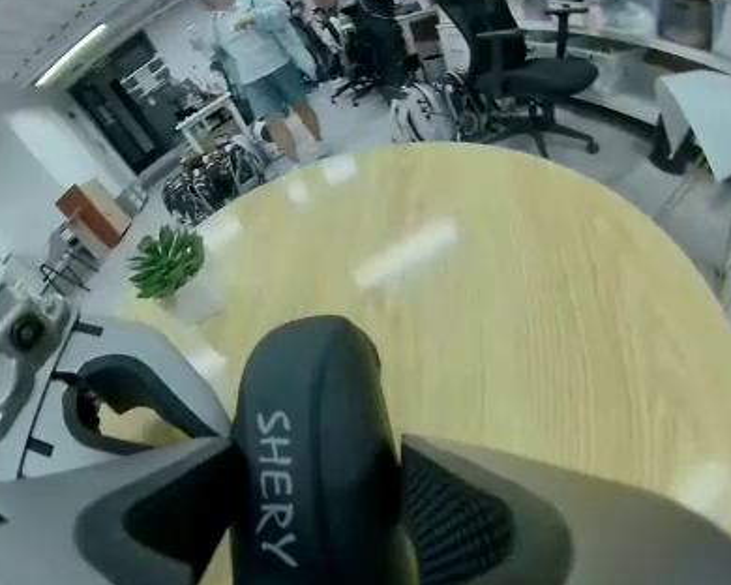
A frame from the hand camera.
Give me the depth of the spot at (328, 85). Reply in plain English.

Relative to the camera, the spot at (328, 85) sits at a depth of 387.5 centimetres.

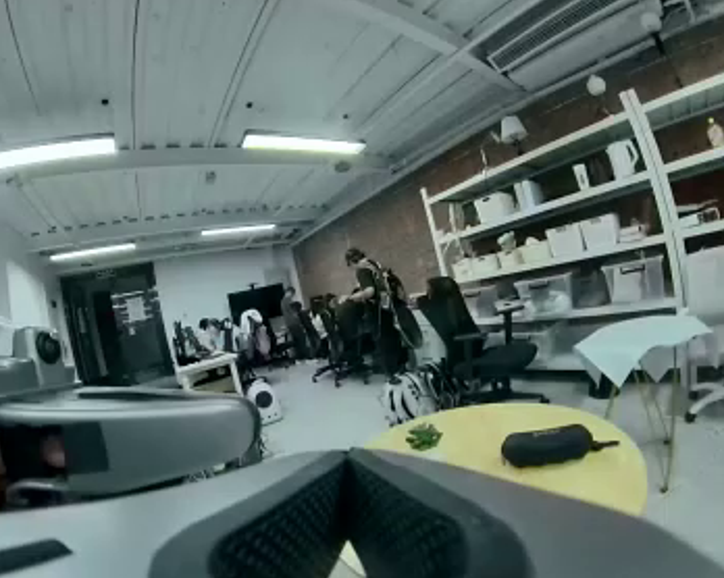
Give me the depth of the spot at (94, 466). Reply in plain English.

Relative to the camera, the spot at (94, 466) sits at a depth of 8.2 centimetres.

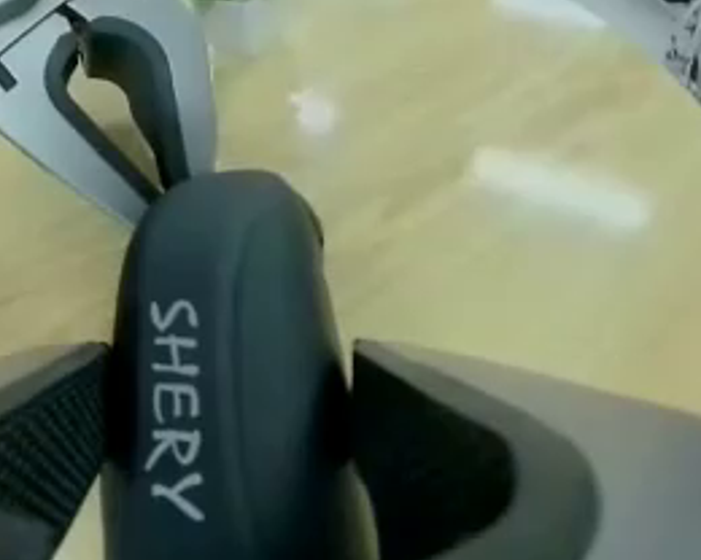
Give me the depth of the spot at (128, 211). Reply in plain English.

Relative to the camera, the spot at (128, 211) sits at a depth of 13.9 centimetres.

